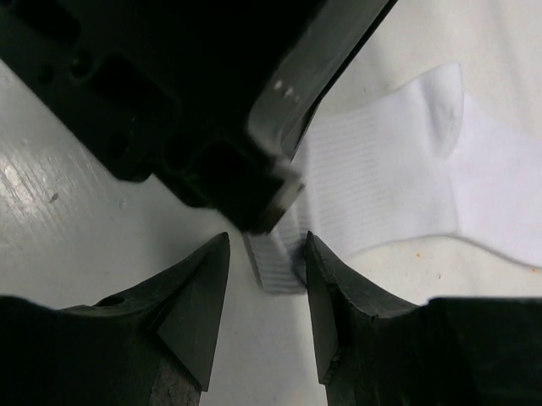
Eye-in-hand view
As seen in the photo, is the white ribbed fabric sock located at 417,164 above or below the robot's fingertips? above
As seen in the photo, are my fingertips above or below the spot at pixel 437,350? above
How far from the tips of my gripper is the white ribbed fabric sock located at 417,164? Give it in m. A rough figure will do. ~0.10 m
